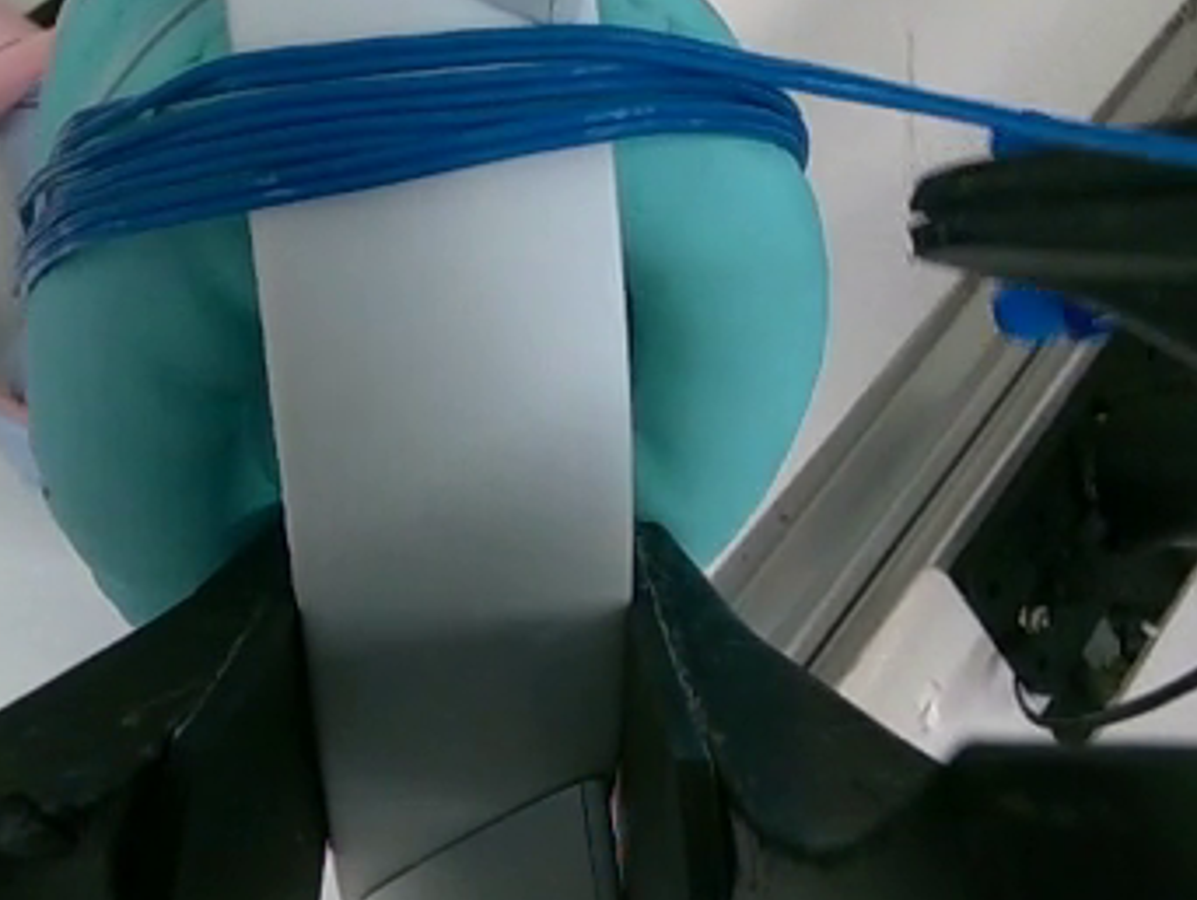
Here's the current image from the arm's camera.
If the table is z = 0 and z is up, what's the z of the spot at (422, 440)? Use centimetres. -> 27.1 centimetres
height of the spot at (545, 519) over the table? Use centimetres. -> 27.3 centimetres
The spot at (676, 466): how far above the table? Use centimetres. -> 26.0 centimetres
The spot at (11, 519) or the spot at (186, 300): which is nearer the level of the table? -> The spot at (11, 519)
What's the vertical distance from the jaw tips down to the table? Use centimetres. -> 24.1 centimetres
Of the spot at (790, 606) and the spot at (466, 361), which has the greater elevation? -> The spot at (466, 361)
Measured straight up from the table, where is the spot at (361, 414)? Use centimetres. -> 27.0 centimetres
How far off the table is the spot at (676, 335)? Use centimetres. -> 26.9 centimetres
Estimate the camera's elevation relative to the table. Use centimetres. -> 37.2 centimetres
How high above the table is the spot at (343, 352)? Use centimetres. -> 27.1 centimetres
